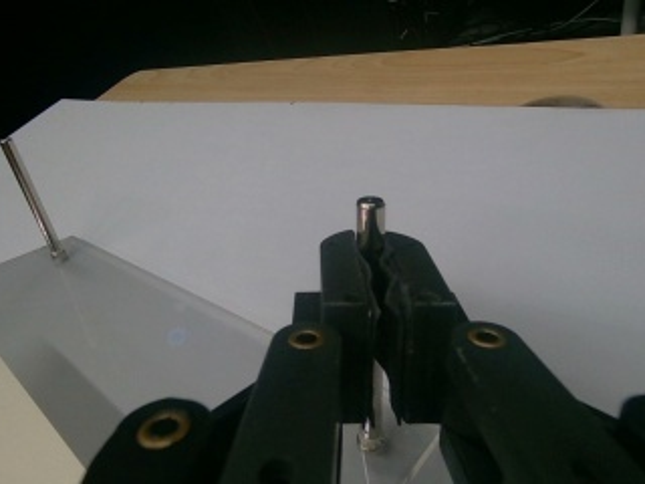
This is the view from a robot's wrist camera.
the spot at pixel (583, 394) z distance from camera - 11.2 centimeters
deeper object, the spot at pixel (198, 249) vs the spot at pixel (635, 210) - the spot at pixel (198, 249)
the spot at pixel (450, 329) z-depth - 7.1 centimeters
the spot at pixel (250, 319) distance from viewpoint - 17.2 centimeters
